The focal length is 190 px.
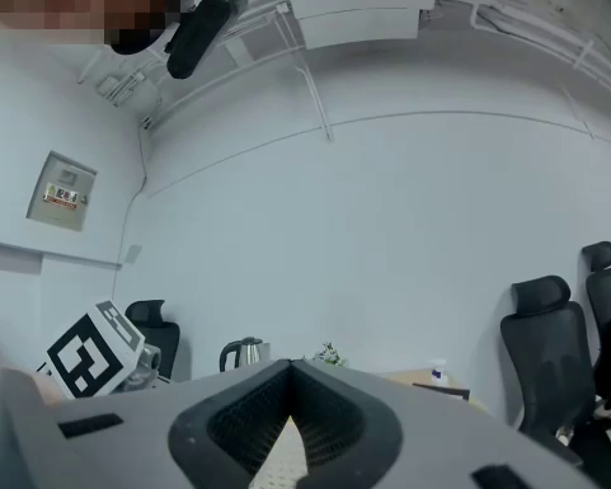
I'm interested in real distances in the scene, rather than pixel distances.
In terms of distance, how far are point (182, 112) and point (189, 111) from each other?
106mm

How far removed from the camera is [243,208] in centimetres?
115.9

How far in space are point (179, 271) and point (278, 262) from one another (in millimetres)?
782

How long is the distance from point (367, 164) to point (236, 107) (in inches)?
49.12

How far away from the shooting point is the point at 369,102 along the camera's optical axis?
1123mm

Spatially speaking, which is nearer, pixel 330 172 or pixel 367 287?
pixel 367 287

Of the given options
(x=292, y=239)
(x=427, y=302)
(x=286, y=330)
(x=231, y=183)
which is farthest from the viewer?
(x=231, y=183)

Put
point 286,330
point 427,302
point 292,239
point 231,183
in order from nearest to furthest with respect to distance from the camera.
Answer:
point 427,302 < point 286,330 < point 292,239 < point 231,183

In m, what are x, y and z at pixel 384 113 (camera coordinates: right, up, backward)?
(0.497, 0.825, -1.074)

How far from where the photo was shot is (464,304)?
72.9 centimetres

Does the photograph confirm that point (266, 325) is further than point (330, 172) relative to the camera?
No

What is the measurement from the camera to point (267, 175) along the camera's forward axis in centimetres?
117.1

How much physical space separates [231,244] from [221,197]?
36.5 centimetres

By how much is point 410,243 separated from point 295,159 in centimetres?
80.5

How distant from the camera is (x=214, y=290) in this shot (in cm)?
108.0

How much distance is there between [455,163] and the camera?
89.7 centimetres

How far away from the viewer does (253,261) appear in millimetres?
1052

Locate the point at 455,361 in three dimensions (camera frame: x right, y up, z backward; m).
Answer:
(0.706, -0.507, -0.665)

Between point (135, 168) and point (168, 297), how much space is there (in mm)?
1426

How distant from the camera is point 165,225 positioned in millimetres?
1348

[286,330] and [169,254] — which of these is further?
[169,254]

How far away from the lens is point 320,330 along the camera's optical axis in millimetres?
867

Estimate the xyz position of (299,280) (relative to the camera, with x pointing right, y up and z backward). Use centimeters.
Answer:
(-3.1, -18.0, -95.7)
